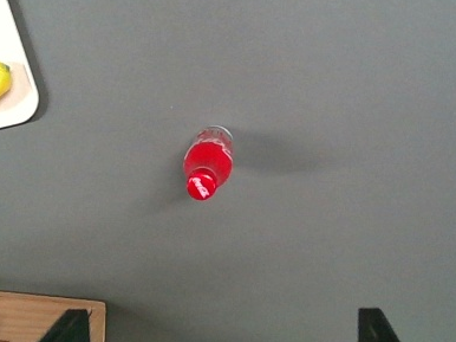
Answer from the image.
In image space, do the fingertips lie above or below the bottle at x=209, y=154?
In the image, the fingertips are below the bottle at x=209, y=154.
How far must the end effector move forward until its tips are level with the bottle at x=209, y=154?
About 0.323 metres along the axis.
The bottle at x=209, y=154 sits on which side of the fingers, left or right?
Left, no doubt.
